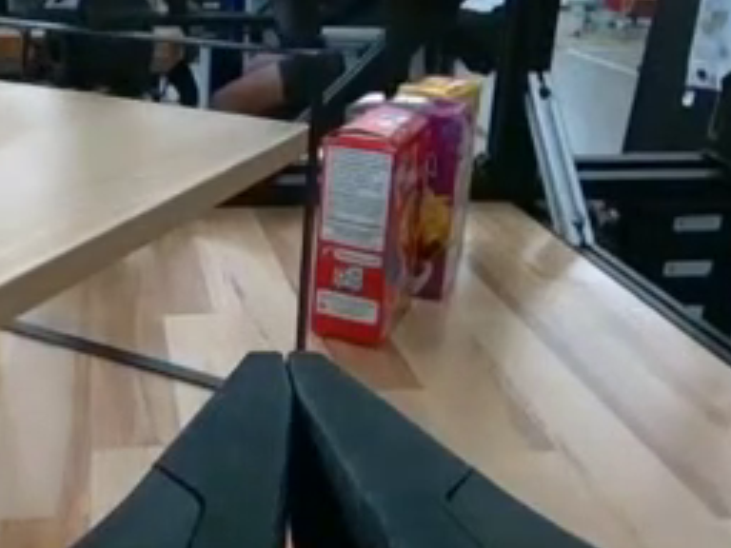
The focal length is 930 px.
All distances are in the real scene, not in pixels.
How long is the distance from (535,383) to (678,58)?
10.446 feet

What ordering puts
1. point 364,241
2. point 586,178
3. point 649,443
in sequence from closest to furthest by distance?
point 649,443 < point 364,241 < point 586,178

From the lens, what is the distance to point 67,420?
17.42 inches

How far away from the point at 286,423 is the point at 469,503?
0.066ft

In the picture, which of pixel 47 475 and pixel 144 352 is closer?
pixel 47 475

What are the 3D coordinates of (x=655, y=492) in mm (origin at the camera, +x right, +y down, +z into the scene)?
(125, 96, 438)

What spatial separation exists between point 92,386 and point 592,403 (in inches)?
10.26

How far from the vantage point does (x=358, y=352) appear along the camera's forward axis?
541mm

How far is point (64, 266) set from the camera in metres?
0.26

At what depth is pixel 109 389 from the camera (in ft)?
1.55

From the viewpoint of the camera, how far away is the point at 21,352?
50.3 centimetres

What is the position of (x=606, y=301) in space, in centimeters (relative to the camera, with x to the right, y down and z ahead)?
(15.4, 1.7, 64.0)

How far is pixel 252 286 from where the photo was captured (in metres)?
0.61

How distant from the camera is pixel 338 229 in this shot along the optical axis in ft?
1.74

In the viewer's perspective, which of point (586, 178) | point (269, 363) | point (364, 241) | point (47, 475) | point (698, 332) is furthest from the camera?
point (586, 178)

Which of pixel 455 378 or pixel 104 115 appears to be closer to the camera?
pixel 104 115

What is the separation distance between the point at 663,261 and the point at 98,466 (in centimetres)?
61.2

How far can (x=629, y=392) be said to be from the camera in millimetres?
523

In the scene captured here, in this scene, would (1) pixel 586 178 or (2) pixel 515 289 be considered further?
(1) pixel 586 178

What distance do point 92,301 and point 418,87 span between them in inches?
10.37

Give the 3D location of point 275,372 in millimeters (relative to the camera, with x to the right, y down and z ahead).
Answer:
(-10, 10, 98)

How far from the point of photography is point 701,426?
0.50 meters

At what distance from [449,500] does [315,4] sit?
1.577 ft
